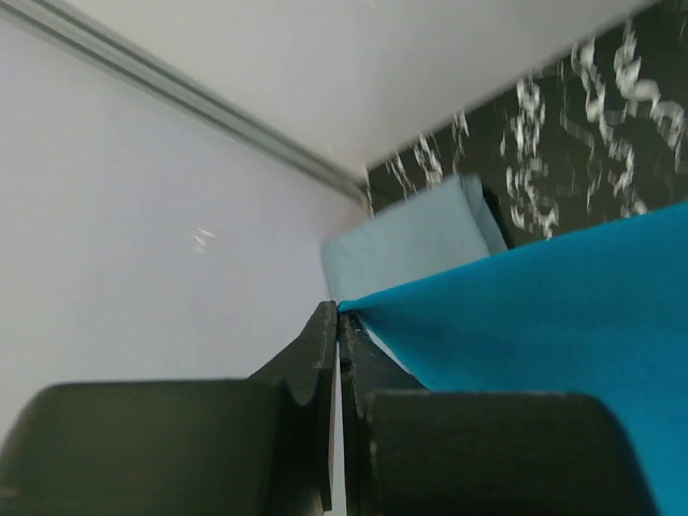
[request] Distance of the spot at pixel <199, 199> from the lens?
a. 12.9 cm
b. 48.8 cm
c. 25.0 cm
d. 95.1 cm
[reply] b
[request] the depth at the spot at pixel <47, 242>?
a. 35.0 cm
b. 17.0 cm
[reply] a
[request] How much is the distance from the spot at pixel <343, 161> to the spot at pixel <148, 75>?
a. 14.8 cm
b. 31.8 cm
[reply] b
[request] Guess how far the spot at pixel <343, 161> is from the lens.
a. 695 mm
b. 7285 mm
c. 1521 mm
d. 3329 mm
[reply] a
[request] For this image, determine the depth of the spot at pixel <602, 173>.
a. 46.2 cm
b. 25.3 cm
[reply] a
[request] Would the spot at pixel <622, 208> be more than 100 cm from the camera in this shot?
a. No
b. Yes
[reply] a
